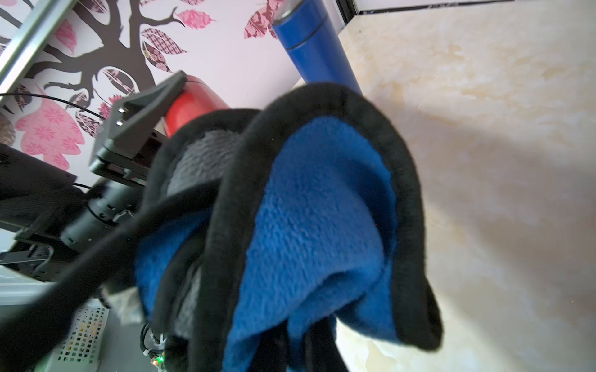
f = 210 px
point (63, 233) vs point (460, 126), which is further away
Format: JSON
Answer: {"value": "point (460, 126)"}
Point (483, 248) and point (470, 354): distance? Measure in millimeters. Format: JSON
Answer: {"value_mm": 101}
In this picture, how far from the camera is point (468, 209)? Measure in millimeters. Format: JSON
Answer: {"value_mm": 260}
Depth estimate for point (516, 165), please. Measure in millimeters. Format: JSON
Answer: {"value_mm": 260}
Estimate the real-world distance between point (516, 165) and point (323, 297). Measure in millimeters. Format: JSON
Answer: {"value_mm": 335}
